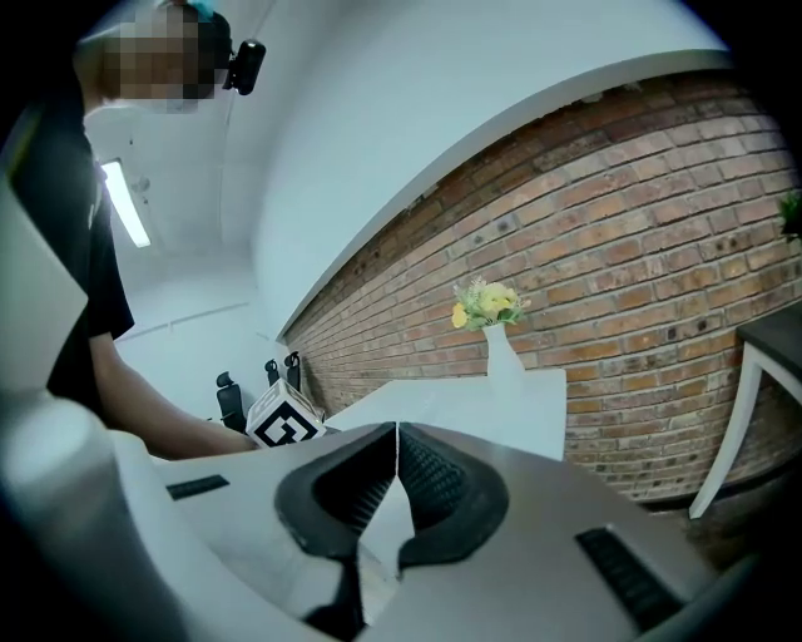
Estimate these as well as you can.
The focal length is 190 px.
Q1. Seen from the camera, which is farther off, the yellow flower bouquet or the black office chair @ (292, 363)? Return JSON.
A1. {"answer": "black office chair"}

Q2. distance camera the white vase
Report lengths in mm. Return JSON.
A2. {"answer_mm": 428}

